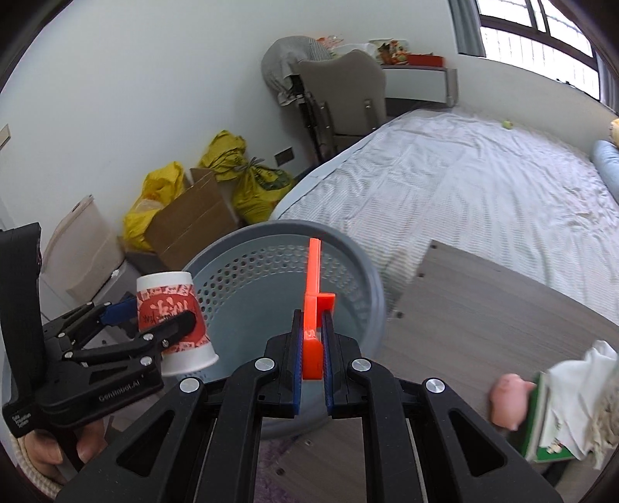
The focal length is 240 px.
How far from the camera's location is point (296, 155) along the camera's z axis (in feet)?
5.238

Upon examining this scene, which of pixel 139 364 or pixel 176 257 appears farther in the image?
pixel 176 257

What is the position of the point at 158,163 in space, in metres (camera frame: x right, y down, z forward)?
(-0.747, -0.496, 0.915)

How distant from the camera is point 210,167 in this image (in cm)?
105.7

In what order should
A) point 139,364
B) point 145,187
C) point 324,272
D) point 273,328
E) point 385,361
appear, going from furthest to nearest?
1. point 145,187
2. point 273,328
3. point 324,272
4. point 385,361
5. point 139,364

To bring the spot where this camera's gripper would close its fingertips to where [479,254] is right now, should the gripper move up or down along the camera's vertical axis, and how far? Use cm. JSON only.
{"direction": "up", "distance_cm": 5.5}

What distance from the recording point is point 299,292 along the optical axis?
389 millimetres

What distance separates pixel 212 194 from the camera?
0.924m

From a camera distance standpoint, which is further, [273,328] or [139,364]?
[273,328]

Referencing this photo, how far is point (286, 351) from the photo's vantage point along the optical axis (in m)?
0.089

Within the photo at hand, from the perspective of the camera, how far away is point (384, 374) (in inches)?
2.77

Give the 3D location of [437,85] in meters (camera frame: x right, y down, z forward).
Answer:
(0.635, -0.893, 0.809)

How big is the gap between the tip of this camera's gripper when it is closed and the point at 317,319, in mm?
10

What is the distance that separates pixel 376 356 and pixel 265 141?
1.492m

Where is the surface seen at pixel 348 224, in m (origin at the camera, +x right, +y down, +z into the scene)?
(0.074, -0.079, 0.464)

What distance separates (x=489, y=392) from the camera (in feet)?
0.460

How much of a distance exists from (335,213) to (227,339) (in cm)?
32.8

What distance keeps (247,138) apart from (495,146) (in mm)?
1292

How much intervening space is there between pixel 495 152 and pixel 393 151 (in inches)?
15.90

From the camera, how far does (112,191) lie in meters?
0.779

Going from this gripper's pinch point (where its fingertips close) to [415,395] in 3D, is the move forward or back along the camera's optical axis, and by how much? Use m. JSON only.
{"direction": "back", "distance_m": 0.064}

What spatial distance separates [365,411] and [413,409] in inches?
0.63

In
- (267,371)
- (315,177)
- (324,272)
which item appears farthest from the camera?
(315,177)

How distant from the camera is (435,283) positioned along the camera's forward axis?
0.231 m

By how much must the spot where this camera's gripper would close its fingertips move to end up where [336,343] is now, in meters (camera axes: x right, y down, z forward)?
(0.010, -0.004, -0.034)

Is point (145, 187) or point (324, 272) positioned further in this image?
point (145, 187)

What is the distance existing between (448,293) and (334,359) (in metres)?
0.192
